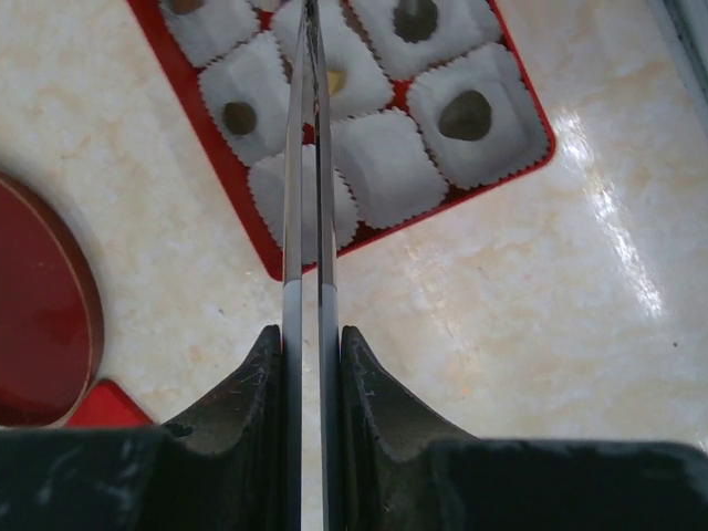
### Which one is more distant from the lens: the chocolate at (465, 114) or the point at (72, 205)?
The point at (72, 205), I'd say.

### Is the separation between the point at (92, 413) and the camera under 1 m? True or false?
true

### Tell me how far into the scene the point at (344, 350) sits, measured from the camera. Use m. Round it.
About 0.12 m.

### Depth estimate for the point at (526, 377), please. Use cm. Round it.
That's 37 cm.

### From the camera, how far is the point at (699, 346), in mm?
332 mm.

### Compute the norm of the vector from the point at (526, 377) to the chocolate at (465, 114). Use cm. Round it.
20 cm

